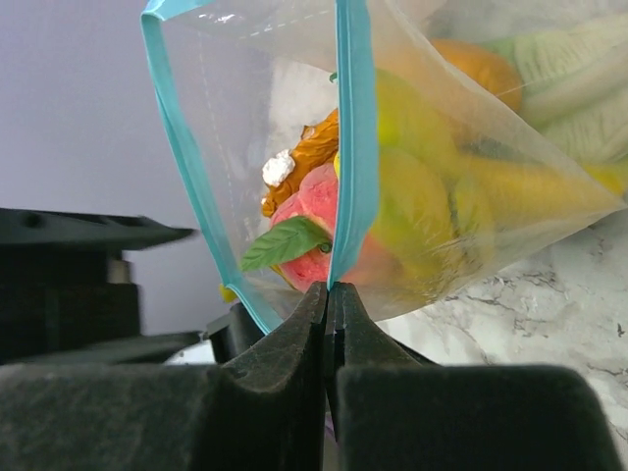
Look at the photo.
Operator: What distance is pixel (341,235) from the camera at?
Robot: Maybe 13.6 cm.
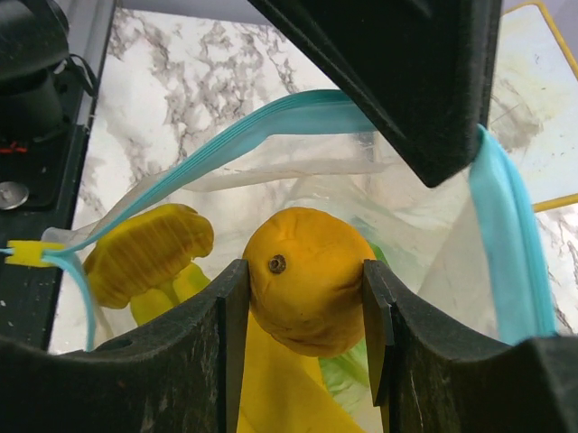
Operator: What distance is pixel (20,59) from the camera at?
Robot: Maybe 31.6 cm.
